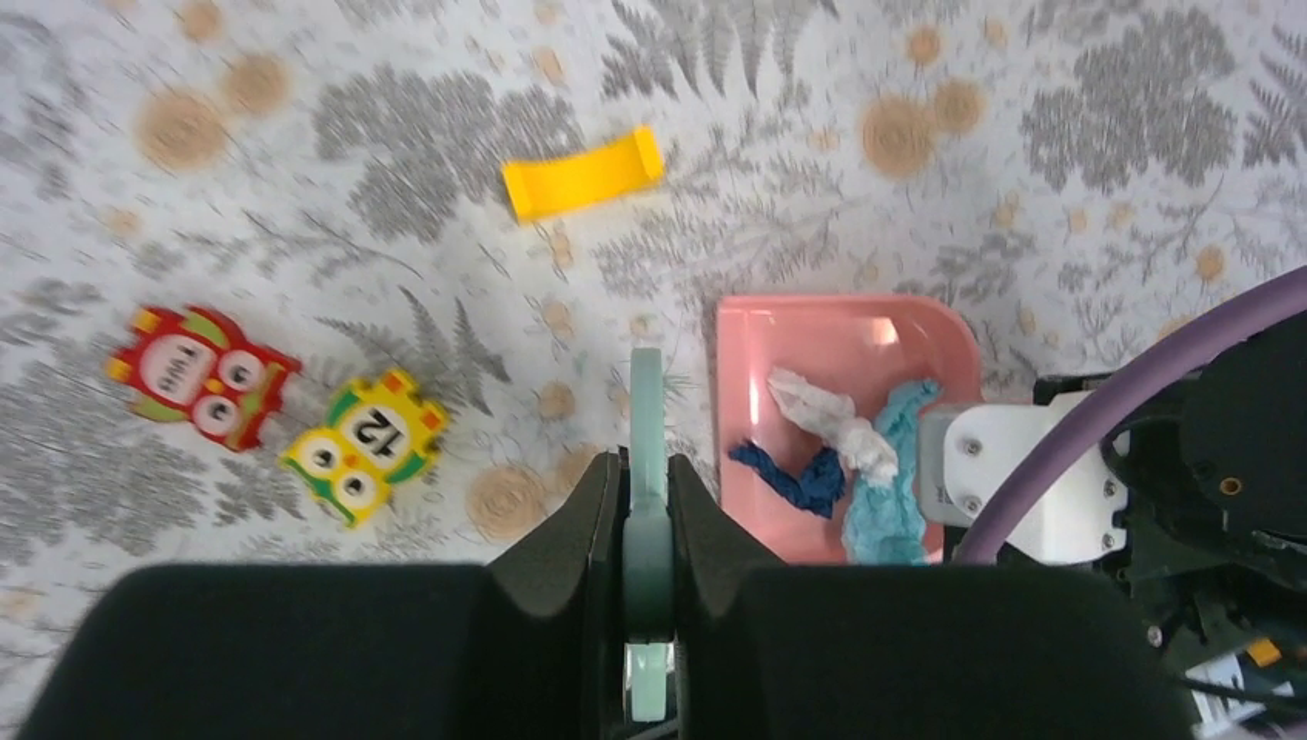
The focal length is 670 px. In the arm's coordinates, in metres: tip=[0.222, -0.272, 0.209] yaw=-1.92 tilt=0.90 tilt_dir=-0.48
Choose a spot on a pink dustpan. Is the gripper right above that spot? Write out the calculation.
Pink dustpan: pixel (863, 343)
Where the gripper would land: (646, 460)
Offset right in the picture ≈ 0.148 m
Offset up in the picture ≈ 0.042 m
Picture right, in the arm's axes = (cos(yaw), sin(yaw)) = (cos(-1.92), sin(-1.92)) = (-0.342, -0.940)
Picture up, in the arm's axes = (-sin(yaw), cos(yaw)) = (0.940, -0.342)
Move = offset right · picture right + offset up · picture up = 0.148 · (-0.342, -0.940) + 0.042 · (0.940, -0.342) = (-0.011, -0.153) m
Goal = tip + move = (0.222, -0.272) + (-0.011, -0.153) = (0.211, -0.425) m
Length of the move = √((-0.011)² + (-0.153)²) = 0.153 m
Lined up (within 0.02 m)? 0.153 ≥ 0.02, so no
